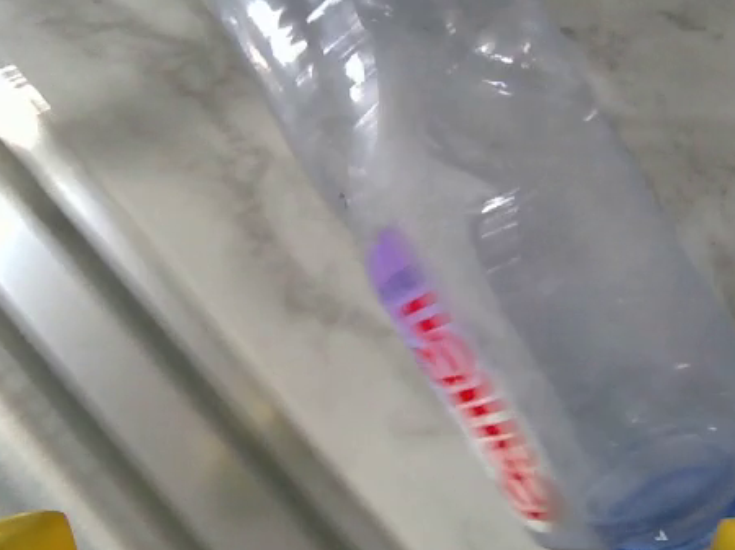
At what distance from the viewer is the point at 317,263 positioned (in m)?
0.165

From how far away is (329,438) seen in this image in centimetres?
16.4

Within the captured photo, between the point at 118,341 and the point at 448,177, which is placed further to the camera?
the point at 118,341

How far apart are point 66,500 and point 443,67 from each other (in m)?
0.148

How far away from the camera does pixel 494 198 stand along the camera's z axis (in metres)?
0.150

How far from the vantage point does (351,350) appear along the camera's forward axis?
0.163 m

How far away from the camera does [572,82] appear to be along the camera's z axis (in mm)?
159

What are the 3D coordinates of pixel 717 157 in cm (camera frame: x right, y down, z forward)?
(8.6, -2.9, 15.5)

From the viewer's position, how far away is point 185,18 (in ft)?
0.557

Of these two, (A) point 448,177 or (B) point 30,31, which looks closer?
(A) point 448,177

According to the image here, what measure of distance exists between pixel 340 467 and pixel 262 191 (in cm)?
7.3

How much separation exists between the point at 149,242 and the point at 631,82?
0.128m

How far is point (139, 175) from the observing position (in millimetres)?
170

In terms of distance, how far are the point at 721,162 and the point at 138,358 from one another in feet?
0.510

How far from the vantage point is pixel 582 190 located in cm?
15.3

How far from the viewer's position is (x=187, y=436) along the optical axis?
16.7 centimetres

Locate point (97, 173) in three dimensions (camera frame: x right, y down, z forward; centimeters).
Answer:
(-7.1, -2.6, 17.1)

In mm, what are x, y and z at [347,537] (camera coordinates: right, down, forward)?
(-5, 68, 163)

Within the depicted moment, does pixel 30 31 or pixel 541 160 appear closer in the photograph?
pixel 541 160
